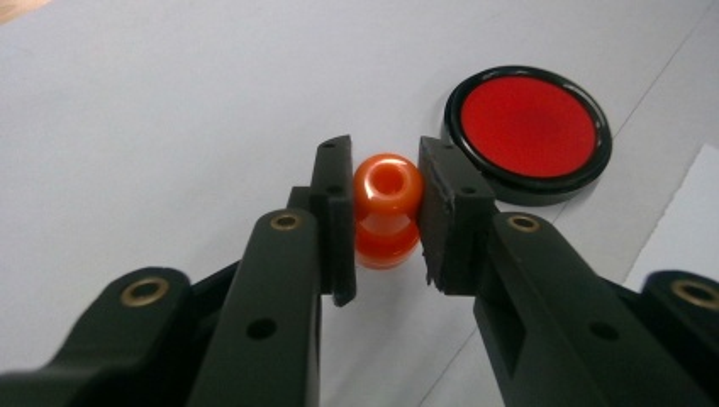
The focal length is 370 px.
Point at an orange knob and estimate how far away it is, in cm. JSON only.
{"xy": [387, 178], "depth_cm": 10.6}
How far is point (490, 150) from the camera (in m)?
0.15
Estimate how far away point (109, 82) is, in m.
0.18
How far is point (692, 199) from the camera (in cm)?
14.9
